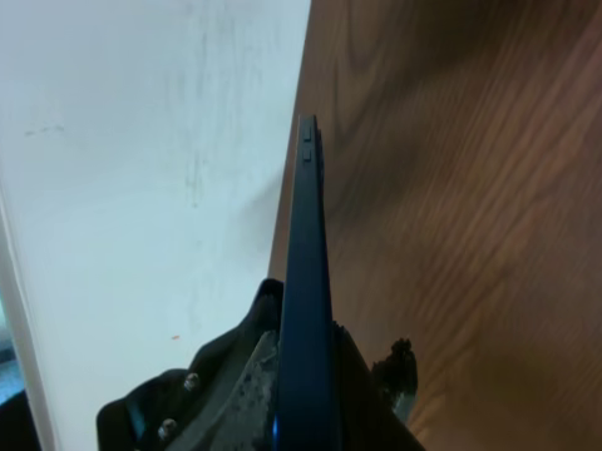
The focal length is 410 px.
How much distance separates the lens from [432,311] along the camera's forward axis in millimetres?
456

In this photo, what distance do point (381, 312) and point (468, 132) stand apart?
9.83 inches

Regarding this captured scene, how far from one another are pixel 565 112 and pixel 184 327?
602 mm

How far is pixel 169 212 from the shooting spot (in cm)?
54.6

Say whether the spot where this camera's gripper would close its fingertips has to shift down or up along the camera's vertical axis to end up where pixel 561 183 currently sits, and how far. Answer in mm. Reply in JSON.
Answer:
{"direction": "up", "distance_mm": 68}

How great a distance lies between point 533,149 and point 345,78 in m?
0.236

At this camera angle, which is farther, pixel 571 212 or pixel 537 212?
pixel 537 212

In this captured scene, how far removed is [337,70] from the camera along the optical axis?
1.625 feet

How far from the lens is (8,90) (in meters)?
0.383

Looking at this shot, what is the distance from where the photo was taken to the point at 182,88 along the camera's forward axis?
0.469 meters

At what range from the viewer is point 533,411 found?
38.2 cm

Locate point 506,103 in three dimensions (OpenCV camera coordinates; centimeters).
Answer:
(17.6, -10.5, 34.6)

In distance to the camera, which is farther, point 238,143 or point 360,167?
point 238,143

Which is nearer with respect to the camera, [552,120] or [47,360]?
[552,120]

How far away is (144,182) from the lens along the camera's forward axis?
1.655 ft

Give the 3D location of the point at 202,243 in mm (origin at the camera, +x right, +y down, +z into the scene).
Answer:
(-147, 27, 606)

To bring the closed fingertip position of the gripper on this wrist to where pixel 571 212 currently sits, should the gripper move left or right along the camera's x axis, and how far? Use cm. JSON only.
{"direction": "right", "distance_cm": 21.6}

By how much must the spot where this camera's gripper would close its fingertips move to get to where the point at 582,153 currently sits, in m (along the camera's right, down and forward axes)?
(0.215, -0.090, 0.213)

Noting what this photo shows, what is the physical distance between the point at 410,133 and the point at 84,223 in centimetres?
39.6

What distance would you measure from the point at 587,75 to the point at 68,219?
53.2cm

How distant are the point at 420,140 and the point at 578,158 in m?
0.147

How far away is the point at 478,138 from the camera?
1.220 ft

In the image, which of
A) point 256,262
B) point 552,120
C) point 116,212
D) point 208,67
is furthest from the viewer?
point 256,262

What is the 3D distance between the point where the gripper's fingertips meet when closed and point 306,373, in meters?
0.023

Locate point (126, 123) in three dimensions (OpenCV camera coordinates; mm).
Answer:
(-197, -115, 455)

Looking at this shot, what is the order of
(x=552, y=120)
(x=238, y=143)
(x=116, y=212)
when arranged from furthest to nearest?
(x=238, y=143) → (x=116, y=212) → (x=552, y=120)

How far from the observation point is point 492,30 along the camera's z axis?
0.343 meters
